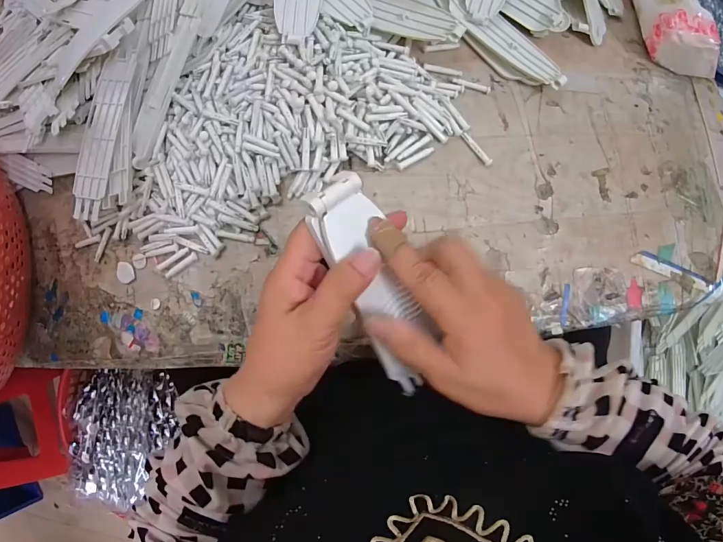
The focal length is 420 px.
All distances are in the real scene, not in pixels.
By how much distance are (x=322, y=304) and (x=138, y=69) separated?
1.155 ft

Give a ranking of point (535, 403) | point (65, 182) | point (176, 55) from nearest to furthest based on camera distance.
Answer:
point (535, 403) → point (176, 55) → point (65, 182)

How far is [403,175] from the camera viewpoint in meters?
0.382

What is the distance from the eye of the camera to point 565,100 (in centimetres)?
38.4

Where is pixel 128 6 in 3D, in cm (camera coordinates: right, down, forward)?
(-22.5, -25.0, 29.8)

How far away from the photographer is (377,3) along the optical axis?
37.4 centimetres

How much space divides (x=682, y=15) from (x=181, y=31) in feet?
1.794

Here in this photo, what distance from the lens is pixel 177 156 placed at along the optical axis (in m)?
0.376

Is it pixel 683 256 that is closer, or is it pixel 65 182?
pixel 683 256

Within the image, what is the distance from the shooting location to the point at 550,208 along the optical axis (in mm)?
372

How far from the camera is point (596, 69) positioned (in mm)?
389

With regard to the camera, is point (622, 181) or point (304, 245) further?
point (622, 181)

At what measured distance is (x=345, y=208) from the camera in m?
0.244

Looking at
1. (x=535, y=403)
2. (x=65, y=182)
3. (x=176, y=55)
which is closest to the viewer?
(x=535, y=403)

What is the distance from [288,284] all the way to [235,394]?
0.083 m

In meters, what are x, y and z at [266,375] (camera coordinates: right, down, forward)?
(-0.057, 0.063, 0.245)

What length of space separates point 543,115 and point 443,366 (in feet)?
0.962

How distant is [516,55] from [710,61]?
274 mm

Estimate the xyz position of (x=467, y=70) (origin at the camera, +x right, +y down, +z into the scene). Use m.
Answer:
(0.109, -0.208, 0.392)

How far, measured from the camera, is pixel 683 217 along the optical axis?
1.200 feet

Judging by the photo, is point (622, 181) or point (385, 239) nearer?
point (385, 239)

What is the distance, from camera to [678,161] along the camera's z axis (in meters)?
0.373

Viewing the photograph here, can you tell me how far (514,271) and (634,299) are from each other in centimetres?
13.6
